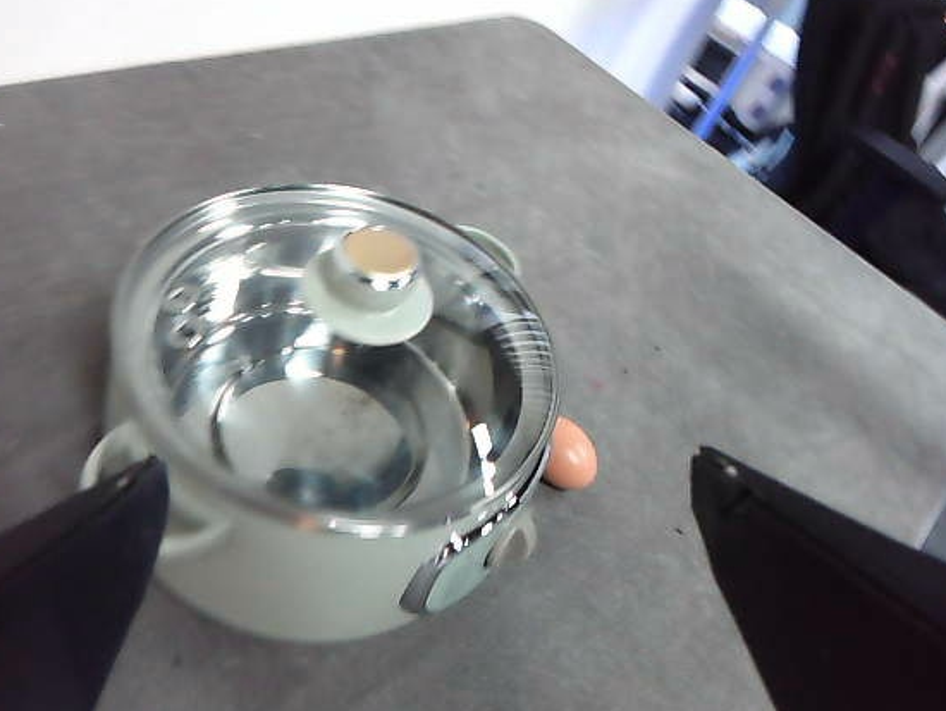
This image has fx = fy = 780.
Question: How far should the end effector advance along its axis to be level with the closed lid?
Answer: 37.2 centimetres.

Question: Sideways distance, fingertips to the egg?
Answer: Right 9.7 centimetres.

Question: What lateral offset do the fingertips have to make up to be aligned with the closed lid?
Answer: Left 6.7 centimetres.

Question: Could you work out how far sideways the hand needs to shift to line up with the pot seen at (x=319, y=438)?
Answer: Left 7.2 centimetres.

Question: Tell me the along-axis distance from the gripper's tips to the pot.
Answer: 33.1 centimetres.

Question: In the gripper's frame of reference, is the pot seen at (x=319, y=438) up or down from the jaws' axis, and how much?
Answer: Down 17.7 centimetres.

